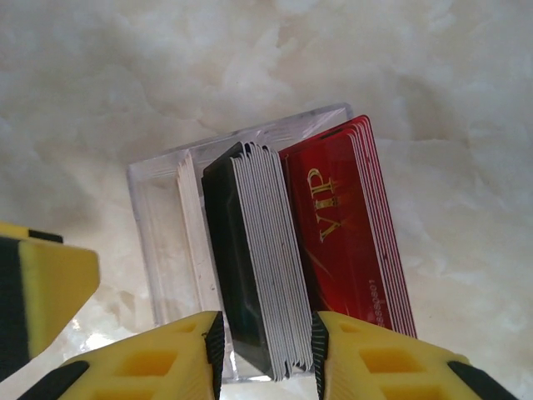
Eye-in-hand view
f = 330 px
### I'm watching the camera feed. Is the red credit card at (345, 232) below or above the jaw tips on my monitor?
Above.

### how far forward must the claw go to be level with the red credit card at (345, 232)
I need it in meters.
0.036 m.

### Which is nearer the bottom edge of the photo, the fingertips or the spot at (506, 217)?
The fingertips.

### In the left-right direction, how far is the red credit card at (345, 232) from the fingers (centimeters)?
Right: 2.9 cm.

